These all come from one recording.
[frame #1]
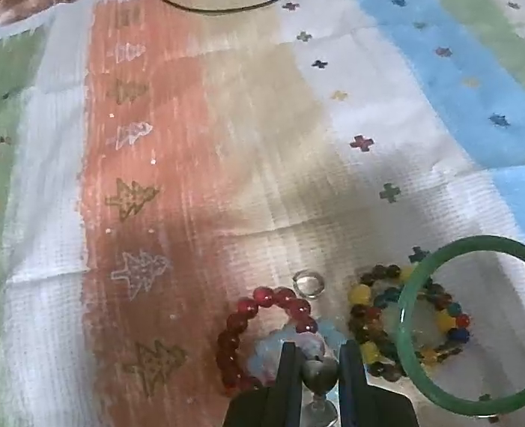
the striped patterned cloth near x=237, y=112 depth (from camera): 404 mm
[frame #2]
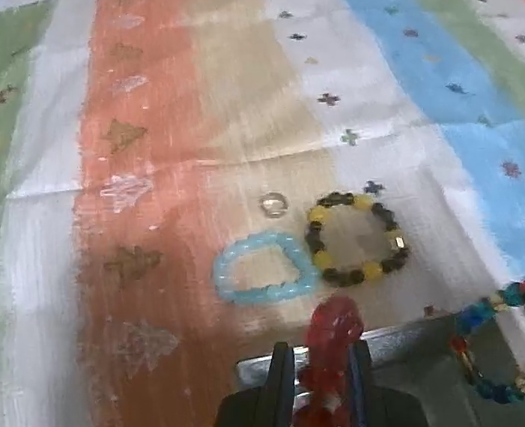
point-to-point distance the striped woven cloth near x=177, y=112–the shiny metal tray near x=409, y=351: 290 mm
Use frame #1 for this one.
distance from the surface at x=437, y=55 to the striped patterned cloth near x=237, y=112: 228 mm
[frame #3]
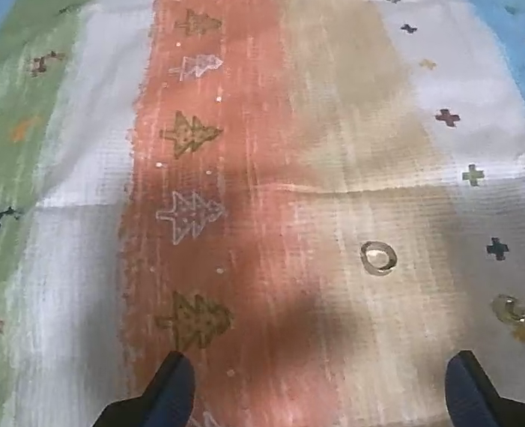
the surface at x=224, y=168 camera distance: 301 mm
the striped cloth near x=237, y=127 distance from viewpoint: 321 mm
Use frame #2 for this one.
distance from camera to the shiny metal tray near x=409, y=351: 242 mm
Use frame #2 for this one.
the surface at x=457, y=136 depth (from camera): 392 mm
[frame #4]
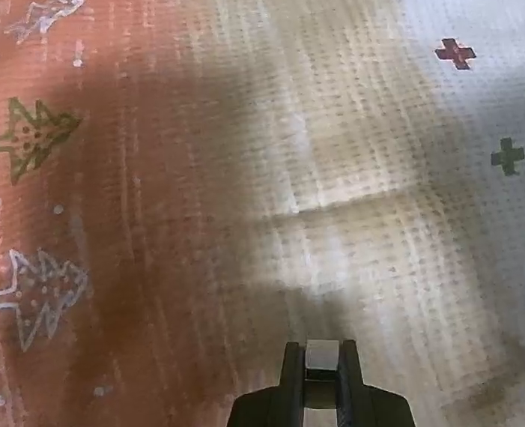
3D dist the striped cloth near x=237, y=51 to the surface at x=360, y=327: 124 mm
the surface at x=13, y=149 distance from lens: 172 mm
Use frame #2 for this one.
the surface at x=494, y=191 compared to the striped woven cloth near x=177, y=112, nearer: the surface at x=494, y=191
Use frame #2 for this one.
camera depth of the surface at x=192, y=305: 294 mm
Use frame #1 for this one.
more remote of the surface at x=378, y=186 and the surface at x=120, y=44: the surface at x=120, y=44
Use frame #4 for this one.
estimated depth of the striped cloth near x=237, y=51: 191 mm
